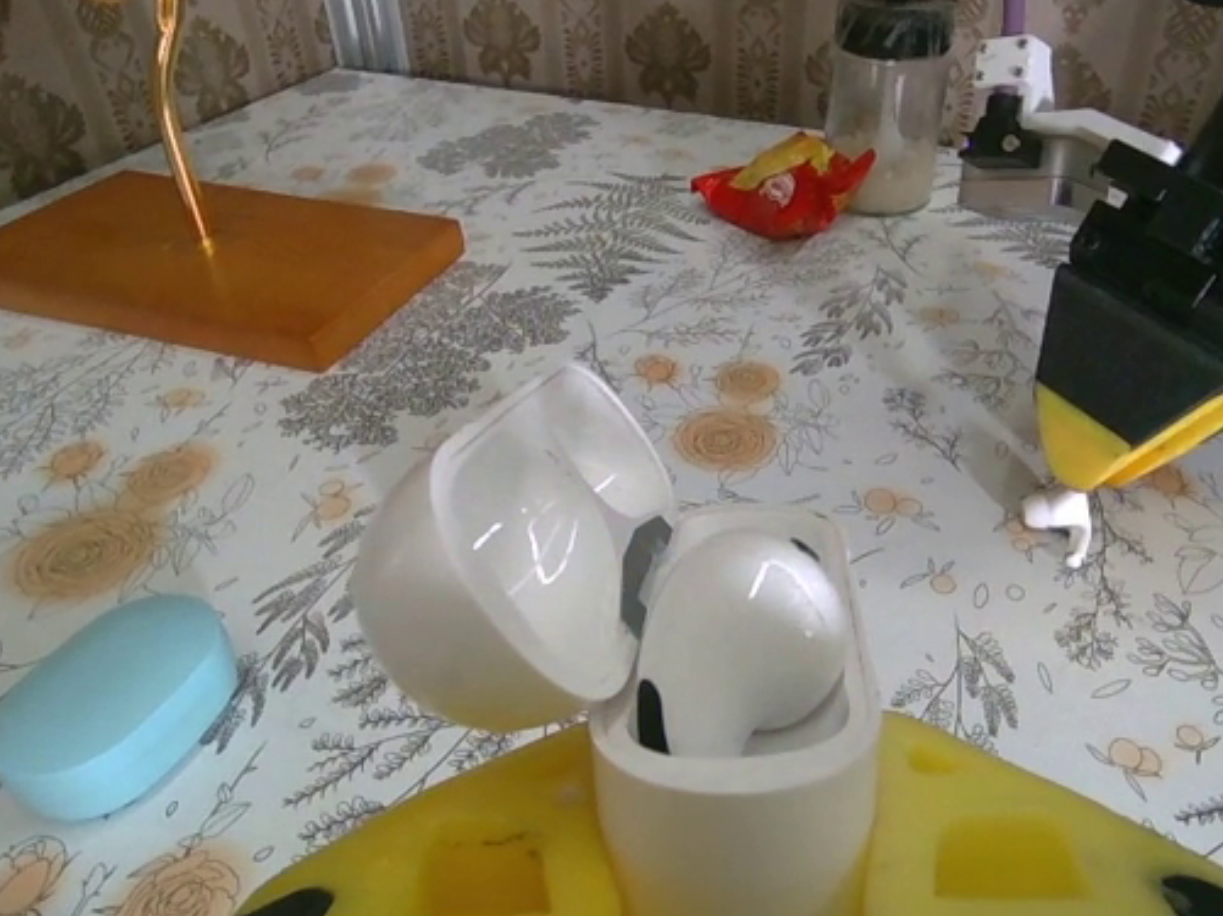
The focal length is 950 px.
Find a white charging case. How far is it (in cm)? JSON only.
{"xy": [728, 829], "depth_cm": 6.3}
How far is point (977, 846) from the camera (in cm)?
7.5
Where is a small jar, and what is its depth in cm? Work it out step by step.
Pixel: (892, 64)
Edge pixels: (837, 54), (948, 68)
Size in pixels = sqrt((948 - 837)**2 + (68 - 54)**2) = 112 px
Physical size ~ 5.9 cm
Distance from the camera = focal length * physical size / size in pixels = 950 * 5.9 / 112 = 50.0 cm
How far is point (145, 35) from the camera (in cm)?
60.3
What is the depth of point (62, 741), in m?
0.224
